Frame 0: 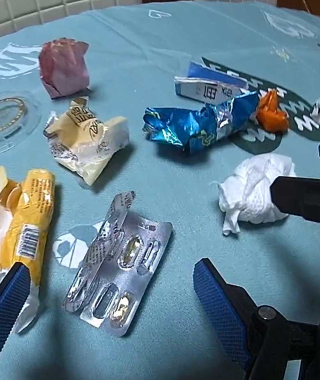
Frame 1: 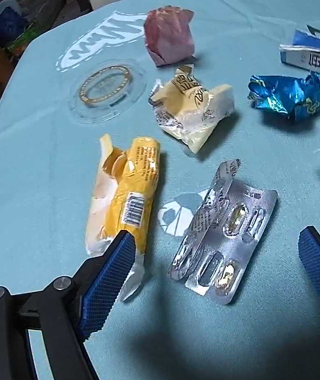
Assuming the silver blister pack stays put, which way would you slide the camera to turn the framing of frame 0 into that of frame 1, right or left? left
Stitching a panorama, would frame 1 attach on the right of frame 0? no
